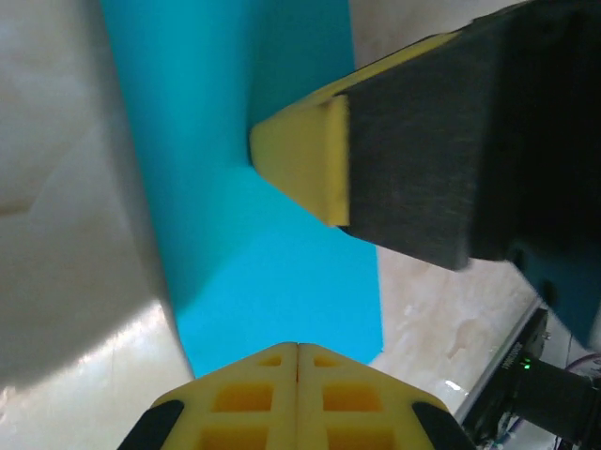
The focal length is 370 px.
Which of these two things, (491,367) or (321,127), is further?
(491,367)

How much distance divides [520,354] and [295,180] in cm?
39.7

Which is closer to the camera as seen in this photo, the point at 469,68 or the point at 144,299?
the point at 469,68

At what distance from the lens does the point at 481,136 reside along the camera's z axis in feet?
0.267

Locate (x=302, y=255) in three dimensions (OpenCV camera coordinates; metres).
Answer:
(0.003, 0.011, 0.143)

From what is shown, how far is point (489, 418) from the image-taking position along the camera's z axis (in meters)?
0.355

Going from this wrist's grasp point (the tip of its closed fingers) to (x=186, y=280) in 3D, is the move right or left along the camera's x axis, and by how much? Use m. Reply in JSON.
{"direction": "left", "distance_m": 0.033}

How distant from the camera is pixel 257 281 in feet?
0.427

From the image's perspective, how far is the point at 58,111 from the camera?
81mm

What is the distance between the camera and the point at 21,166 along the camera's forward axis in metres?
0.078

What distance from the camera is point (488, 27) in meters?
0.074

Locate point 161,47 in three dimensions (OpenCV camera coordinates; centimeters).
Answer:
(-3.3, -4.6, 9.3)

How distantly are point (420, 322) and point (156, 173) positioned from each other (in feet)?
0.610

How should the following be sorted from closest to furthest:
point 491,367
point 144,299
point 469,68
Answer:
point 469,68 < point 144,299 < point 491,367

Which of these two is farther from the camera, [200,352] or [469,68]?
[200,352]

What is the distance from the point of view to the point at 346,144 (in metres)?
0.087

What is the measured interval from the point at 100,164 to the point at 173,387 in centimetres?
7.1

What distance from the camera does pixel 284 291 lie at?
0.140 m

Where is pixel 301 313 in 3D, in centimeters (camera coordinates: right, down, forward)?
(0.3, 3.5, 14.9)

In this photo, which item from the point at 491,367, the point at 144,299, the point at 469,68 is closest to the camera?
the point at 469,68

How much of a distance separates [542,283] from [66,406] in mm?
126

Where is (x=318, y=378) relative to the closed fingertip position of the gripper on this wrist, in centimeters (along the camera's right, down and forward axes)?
(0.4, -0.5, -2.1)

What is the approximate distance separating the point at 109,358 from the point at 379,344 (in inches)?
5.46

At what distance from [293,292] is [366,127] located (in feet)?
0.256

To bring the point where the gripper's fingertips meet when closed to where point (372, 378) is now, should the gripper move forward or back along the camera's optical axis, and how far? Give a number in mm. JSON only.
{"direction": "back", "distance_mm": 21}

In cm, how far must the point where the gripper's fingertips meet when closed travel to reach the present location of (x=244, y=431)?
3.5

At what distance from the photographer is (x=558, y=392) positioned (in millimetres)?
345
